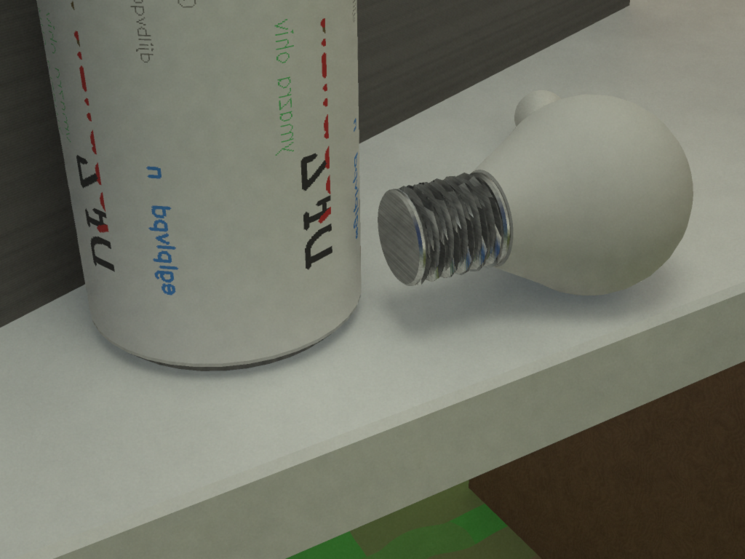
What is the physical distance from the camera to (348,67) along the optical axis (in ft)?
0.762

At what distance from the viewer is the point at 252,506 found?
0.716 ft

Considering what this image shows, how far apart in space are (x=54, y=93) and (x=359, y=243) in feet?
0.278

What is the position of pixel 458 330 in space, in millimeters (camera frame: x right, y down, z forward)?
(23, 14, 264)

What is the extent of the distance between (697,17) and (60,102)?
16.11 inches

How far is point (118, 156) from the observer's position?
0.721 feet

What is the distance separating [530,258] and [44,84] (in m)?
0.133

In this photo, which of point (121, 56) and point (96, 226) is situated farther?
point (96, 226)

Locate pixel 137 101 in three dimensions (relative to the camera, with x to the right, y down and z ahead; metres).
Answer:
(-0.050, -0.038, 0.211)

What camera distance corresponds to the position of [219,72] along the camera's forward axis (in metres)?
0.208

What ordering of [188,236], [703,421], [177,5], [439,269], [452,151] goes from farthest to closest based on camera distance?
1. [703,421]
2. [452,151]
3. [439,269]
4. [188,236]
5. [177,5]

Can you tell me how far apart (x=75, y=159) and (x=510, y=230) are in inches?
4.20

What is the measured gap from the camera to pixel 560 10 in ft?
1.613

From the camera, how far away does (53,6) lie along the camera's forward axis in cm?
21.2

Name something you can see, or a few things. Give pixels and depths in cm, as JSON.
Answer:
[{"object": "bulb", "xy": [551, 203], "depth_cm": 24.7}]

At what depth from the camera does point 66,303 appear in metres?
0.278

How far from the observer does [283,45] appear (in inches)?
8.32

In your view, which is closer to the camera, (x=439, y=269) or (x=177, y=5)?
(x=177, y=5)
